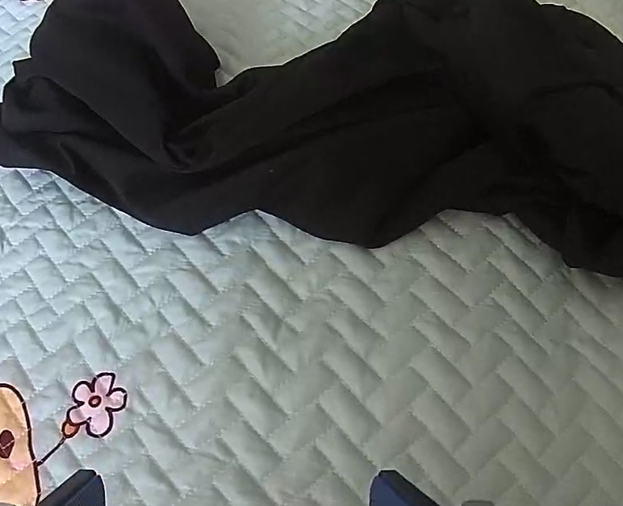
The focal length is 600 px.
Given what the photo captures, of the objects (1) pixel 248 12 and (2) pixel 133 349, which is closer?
(2) pixel 133 349

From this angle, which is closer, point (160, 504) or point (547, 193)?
point (160, 504)

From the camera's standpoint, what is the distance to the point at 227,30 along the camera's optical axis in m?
0.43

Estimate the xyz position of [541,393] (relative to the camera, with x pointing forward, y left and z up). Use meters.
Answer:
(0.272, -0.114, -0.065)

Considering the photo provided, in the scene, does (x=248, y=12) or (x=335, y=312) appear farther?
(x=248, y=12)

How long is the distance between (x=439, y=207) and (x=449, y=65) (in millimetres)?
75

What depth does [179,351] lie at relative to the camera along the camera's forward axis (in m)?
0.29

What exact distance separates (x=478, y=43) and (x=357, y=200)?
0.333ft

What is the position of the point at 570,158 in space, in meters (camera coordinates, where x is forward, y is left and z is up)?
(0.256, -0.119, 0.046)

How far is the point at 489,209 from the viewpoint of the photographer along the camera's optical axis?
12.51 inches

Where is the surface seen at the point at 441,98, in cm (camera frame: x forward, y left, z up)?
(30.6, -7.0, 8.3)

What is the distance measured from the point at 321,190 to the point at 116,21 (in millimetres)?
149

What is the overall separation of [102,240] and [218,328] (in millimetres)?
90

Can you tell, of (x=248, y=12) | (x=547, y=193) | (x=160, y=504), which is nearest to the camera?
(x=160, y=504)

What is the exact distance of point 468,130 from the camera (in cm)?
30.5

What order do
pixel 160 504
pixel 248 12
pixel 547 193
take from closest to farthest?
pixel 160 504 < pixel 547 193 < pixel 248 12

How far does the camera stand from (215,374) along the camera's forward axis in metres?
0.28

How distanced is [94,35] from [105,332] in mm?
162

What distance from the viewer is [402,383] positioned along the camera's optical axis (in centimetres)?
27.6

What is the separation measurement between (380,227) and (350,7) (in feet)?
0.72

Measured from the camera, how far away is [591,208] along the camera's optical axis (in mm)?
274

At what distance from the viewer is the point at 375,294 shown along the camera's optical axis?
303 millimetres

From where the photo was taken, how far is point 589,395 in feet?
0.89
